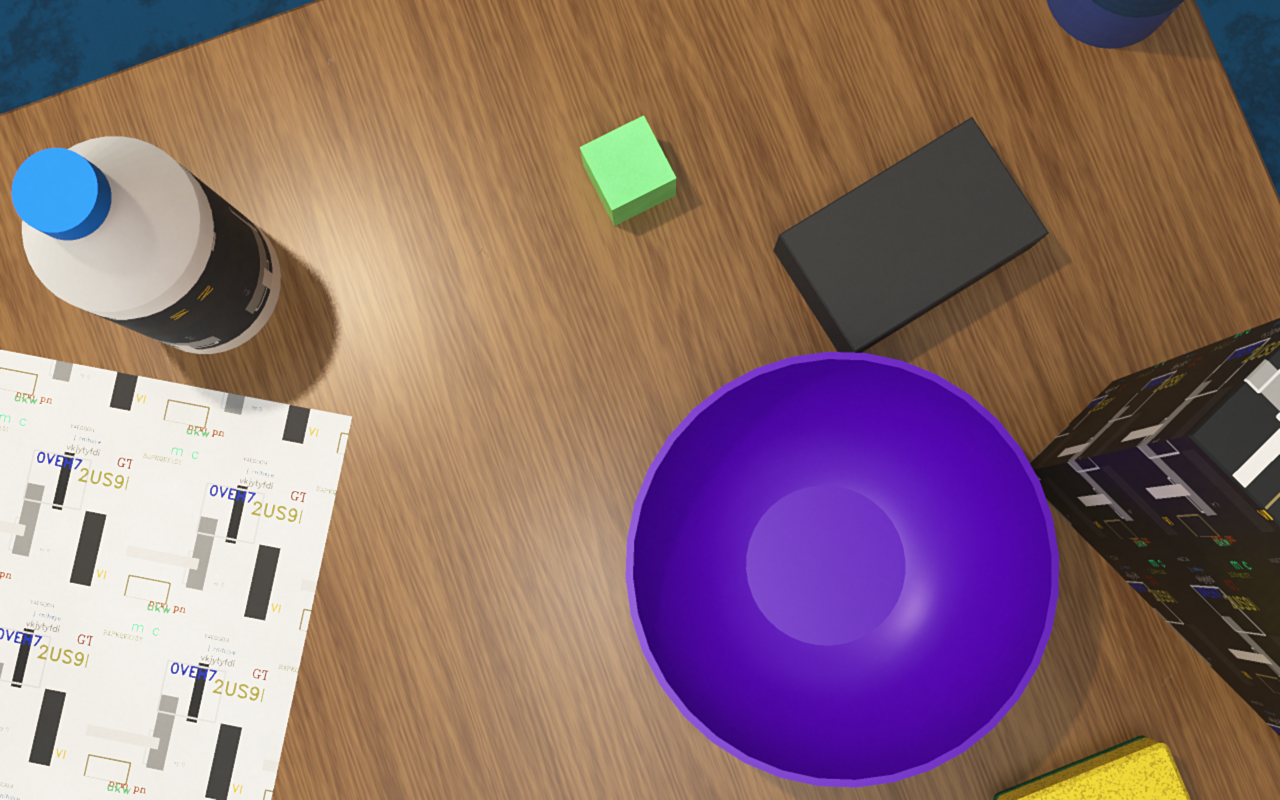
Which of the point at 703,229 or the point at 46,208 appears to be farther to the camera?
the point at 703,229

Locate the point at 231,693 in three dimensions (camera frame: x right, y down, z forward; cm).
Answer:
(-18.3, 13.2, 66.0)

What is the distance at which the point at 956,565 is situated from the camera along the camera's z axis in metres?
0.648

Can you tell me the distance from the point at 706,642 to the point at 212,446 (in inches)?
9.51

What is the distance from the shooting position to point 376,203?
0.682 meters

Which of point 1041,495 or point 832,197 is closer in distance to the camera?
point 1041,495

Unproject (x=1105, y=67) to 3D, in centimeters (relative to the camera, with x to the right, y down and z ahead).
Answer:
(21.6, -15.5, 68.3)

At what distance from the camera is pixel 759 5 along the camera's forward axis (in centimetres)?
68.9

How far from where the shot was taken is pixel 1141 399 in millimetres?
568

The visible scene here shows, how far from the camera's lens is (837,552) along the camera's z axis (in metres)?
0.658

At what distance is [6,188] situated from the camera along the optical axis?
2.249ft

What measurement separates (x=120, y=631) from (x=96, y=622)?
0.012 metres

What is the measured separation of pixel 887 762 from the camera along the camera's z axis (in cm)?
60.3

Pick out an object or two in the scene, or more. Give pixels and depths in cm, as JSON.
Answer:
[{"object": "bottle", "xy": [145, 244], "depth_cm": 54.2}, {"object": "box", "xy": [909, 239], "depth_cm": 64.0}]

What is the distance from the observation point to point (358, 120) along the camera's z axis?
2.252ft

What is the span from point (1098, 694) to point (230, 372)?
0.418 m

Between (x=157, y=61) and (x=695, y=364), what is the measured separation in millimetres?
290
